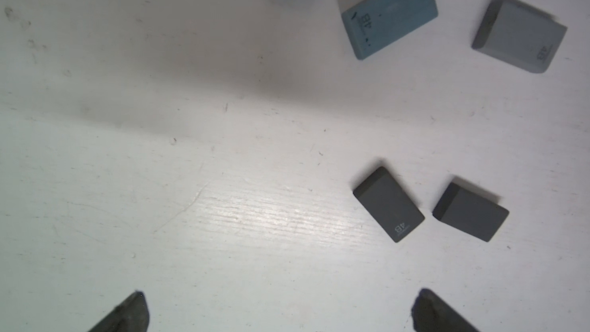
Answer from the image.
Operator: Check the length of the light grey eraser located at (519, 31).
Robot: My estimate is 4.6 cm.
